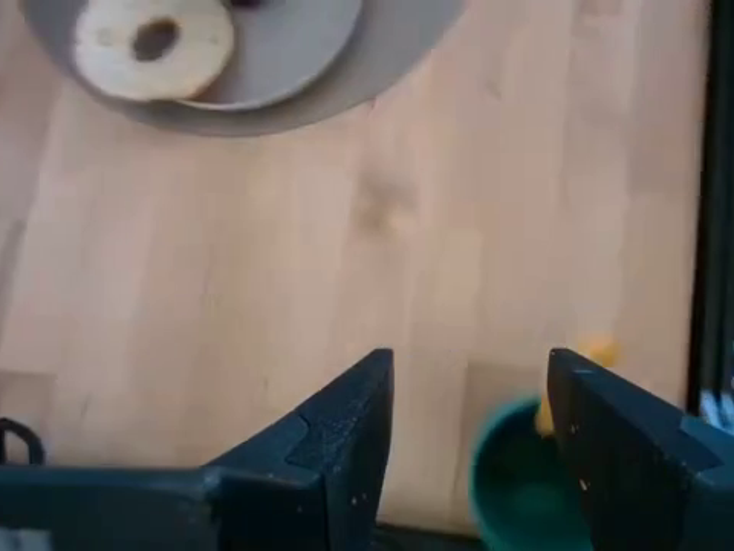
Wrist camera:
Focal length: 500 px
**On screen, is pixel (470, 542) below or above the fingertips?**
In the frame, pixel (470, 542) is below the fingertips.

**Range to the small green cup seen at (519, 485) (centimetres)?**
It's 24.4cm away.

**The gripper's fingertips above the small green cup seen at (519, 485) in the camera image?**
Yes.

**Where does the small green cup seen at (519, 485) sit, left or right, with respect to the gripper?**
I'm going with right.

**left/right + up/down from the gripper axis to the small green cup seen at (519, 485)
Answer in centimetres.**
Move the gripper 3.7cm to the right and 12.3cm down.

